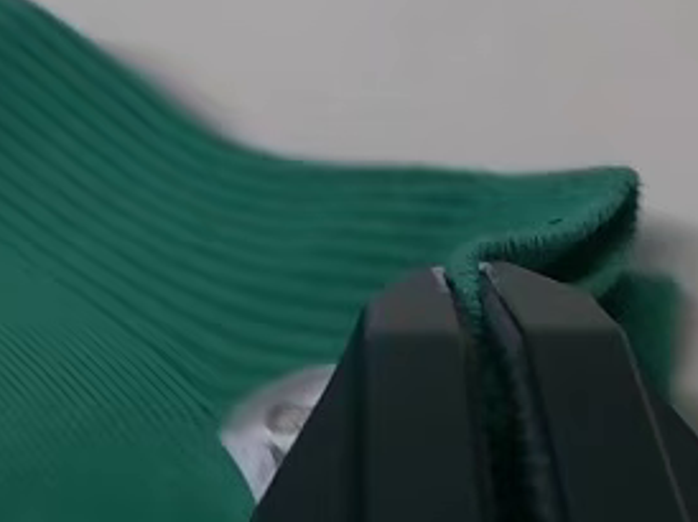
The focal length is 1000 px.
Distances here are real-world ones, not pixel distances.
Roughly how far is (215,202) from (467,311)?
0.080m

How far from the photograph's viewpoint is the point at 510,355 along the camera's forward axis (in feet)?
0.246

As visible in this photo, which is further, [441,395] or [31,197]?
[31,197]

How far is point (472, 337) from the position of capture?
7.8 centimetres

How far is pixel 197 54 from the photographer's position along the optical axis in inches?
7.41

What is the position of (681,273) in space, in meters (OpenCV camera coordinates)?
(0.039, 0.001, 0.115)

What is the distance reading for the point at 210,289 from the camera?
0.147 m

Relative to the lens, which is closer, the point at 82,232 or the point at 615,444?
the point at 615,444

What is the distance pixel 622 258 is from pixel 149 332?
0.072 m

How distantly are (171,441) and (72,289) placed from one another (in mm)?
40

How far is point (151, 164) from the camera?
0.551 feet

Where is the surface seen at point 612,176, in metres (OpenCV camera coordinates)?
(0.031, -0.010, 0.117)

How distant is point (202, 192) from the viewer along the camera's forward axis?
159 millimetres

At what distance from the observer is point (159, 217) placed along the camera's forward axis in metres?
0.160

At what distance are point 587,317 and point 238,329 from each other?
0.070 metres

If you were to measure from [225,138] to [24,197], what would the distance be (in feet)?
0.126

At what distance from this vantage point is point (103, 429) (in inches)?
5.54

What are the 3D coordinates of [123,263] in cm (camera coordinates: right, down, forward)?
(-3.5, 0.0, 15.9)

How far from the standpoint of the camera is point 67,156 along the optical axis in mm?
174
